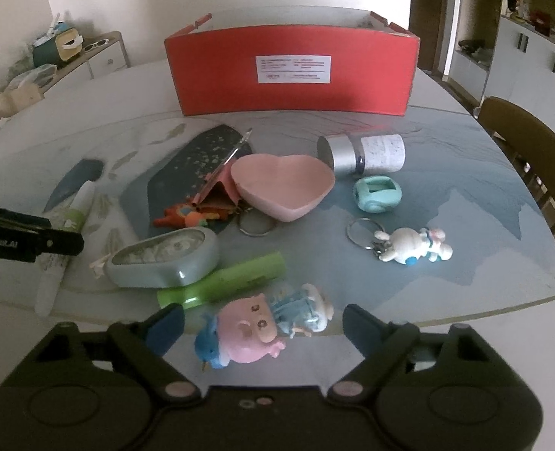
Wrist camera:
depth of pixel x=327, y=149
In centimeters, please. Estimated at 20.9 cm.
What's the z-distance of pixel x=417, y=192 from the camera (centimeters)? Depth: 22.0 cm.
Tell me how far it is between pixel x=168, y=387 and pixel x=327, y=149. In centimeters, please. 19.1 cm
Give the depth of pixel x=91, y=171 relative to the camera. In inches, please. Somewhere near 10.5 in.
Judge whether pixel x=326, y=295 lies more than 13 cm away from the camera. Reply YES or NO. YES
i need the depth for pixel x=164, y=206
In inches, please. That's 8.7 in.
